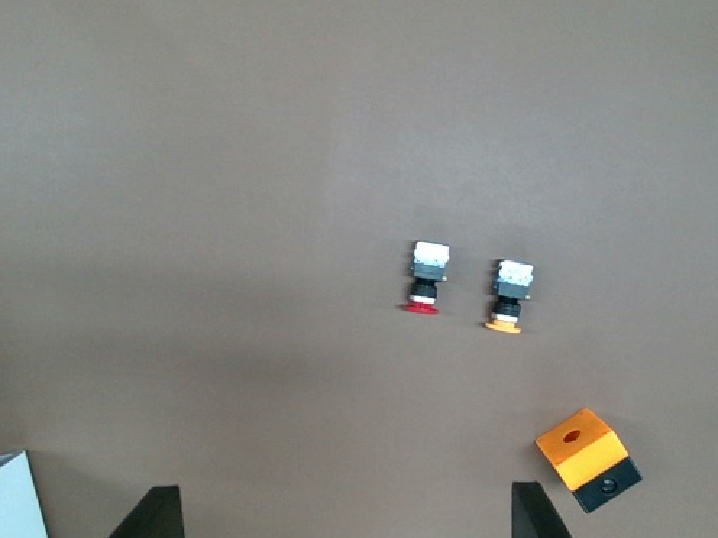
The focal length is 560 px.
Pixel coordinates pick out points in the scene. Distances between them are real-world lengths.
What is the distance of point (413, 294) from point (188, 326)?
0.253 m

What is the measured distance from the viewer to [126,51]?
0.609 m

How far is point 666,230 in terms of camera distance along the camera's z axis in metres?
0.608

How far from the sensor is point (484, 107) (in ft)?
1.978

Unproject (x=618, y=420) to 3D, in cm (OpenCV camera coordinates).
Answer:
(30.2, 17.6, 62.9)

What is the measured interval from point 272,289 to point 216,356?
0.100 metres

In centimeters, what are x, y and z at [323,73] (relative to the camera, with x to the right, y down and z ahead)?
(-3.7, -20.8, 60.5)

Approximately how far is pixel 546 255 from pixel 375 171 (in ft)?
0.690

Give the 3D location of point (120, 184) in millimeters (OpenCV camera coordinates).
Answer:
(-258, -91, 622)

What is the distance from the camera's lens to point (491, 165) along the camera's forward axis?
0.608 metres

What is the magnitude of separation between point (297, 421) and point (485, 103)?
1.348ft

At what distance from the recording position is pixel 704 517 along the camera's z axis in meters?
0.636

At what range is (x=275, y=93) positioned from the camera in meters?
0.608

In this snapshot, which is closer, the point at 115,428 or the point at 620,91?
the point at 620,91

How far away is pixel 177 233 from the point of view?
2.049 feet

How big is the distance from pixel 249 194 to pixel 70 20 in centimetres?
25.8

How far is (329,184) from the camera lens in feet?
2.018

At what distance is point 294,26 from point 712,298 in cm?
55.1

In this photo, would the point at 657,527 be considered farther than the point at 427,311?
Yes

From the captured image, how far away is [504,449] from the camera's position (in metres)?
0.636
